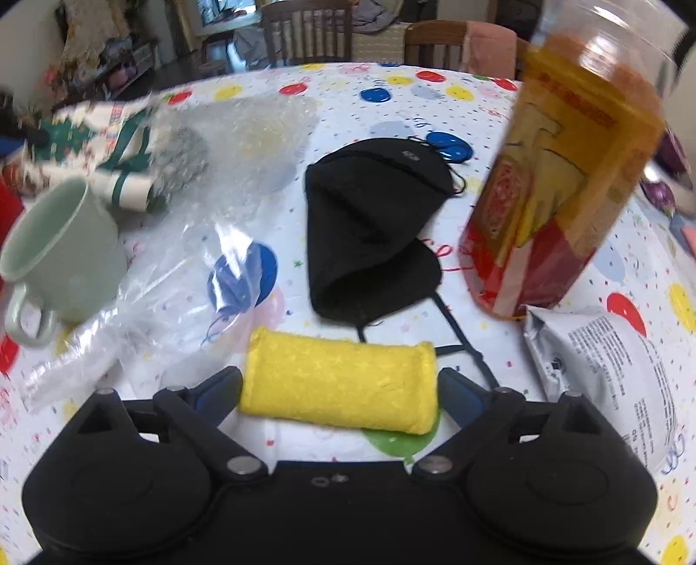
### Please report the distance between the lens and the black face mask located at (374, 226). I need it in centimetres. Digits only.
16.5

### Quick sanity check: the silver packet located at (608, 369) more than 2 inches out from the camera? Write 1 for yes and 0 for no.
1

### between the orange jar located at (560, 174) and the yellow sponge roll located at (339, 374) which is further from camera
yellow sponge roll

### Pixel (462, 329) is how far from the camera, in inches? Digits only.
6.6

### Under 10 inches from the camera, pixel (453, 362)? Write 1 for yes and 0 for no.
1

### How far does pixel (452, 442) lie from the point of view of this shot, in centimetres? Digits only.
7.0

